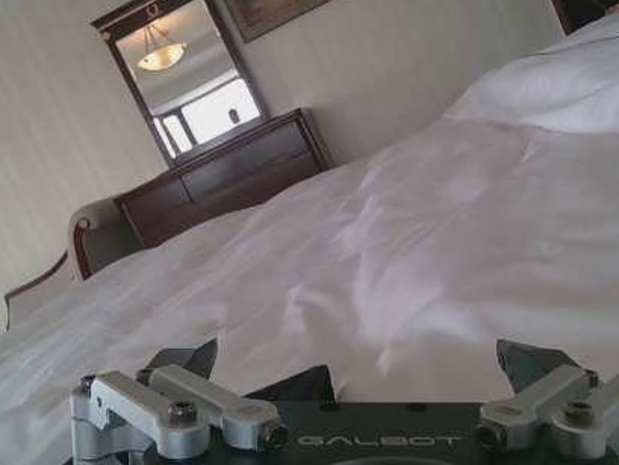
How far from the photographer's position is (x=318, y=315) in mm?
455

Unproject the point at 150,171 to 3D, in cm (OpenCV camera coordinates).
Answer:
(-97.7, -37.5, 369.2)

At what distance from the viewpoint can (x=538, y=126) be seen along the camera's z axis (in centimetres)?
84.3

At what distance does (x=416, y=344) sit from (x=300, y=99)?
330.9 cm

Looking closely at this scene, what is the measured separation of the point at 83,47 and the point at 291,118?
144.4 centimetres

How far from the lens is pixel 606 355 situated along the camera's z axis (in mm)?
245

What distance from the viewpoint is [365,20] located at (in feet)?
11.156

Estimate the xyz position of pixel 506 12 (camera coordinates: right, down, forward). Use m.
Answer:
(1.129, -1.259, 3.315)

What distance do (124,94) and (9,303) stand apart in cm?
154.1

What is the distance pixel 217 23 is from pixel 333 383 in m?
3.417

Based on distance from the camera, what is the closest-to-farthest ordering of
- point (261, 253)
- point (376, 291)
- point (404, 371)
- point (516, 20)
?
1. point (404, 371)
2. point (376, 291)
3. point (261, 253)
4. point (516, 20)

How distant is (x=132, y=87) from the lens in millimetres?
3550

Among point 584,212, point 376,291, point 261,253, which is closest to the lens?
point 584,212

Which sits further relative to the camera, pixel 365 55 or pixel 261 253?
pixel 365 55

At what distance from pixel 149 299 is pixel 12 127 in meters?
3.354

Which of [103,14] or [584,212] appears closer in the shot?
[584,212]

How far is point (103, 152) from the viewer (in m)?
3.690

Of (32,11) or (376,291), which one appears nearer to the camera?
(376,291)

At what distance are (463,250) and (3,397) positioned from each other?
563 mm

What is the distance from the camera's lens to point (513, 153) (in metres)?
0.689

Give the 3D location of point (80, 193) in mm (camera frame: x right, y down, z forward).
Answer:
(-1427, -247, 3754)

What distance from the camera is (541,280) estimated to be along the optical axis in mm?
316

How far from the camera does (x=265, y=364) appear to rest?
16.42 inches
